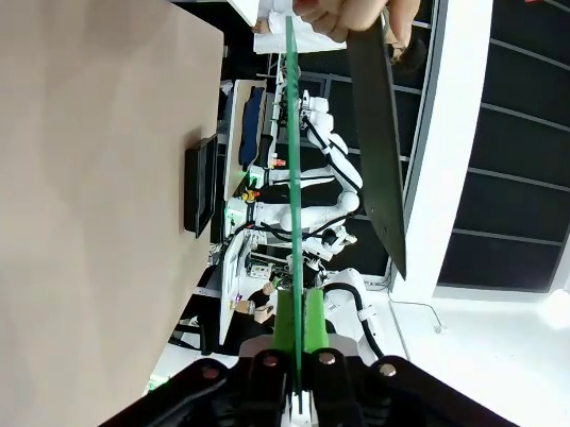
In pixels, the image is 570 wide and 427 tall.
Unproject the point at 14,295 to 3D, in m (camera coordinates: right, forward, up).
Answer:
(-0.211, 0.243, -0.064)

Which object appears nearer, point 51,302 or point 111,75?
point 51,302

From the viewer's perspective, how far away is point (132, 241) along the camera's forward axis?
489 millimetres

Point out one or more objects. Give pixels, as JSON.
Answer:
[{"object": "PCB", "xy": [295, 191]}]

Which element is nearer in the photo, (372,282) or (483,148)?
(483,148)

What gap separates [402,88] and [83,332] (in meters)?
4.763

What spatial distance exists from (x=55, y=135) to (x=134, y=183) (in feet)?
0.630

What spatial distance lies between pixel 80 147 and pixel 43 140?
6.1 centimetres

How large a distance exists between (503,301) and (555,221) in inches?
59.51

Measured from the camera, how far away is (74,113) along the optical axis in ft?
1.008

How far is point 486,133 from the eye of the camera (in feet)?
15.107

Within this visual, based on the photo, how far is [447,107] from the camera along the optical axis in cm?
421.4

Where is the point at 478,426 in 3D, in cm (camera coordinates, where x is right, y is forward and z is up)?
(5.2, 8.4, -5.8)

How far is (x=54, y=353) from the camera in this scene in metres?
0.304

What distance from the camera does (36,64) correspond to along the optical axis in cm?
23.5

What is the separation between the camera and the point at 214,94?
0.820 metres

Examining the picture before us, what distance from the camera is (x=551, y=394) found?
10.933 ft

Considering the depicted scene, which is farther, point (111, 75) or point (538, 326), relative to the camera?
point (538, 326)
